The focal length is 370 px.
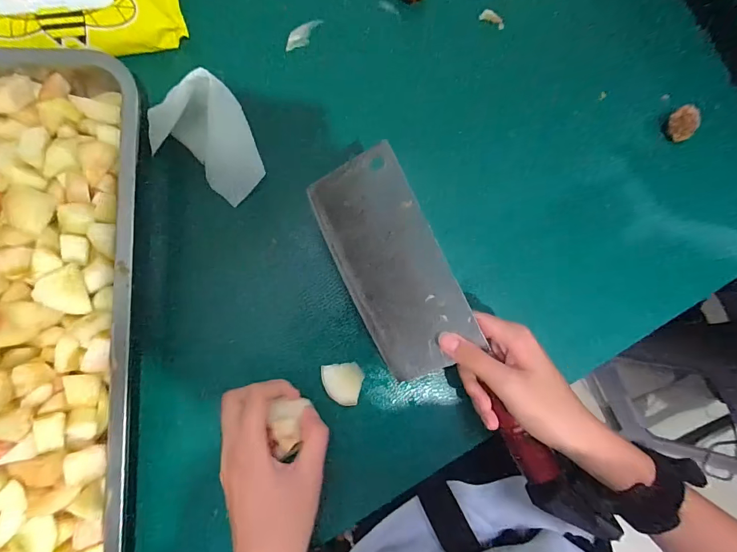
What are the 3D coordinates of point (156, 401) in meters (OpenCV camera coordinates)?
(-0.187, 0.111, 0.331)

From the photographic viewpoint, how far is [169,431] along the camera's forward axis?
335mm

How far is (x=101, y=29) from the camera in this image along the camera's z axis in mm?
314

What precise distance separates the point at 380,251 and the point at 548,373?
150 mm

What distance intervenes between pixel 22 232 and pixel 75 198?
42 mm

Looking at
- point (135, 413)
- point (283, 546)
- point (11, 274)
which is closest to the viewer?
point (283, 546)

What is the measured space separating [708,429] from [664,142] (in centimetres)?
88.8

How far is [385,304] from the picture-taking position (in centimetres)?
30.4

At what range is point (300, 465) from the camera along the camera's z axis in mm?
262

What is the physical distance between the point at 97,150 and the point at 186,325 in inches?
6.26

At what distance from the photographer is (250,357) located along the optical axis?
354 mm

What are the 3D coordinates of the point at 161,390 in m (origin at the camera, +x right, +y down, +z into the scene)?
(-0.184, 0.102, 0.333)

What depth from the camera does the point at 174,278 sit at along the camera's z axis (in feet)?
1.126

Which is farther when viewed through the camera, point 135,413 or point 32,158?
point 135,413

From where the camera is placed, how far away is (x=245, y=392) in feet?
0.918

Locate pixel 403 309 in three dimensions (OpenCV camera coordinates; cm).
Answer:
(2.8, 2.7, 30.2)

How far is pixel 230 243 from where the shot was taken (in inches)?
13.65

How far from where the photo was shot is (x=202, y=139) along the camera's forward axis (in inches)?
12.81

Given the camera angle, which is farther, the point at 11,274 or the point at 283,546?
the point at 11,274

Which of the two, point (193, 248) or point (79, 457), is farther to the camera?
point (193, 248)

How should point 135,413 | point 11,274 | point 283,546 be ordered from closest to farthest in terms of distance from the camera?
point 283,546, point 11,274, point 135,413

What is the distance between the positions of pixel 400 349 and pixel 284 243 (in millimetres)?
145

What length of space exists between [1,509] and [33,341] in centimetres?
11.1
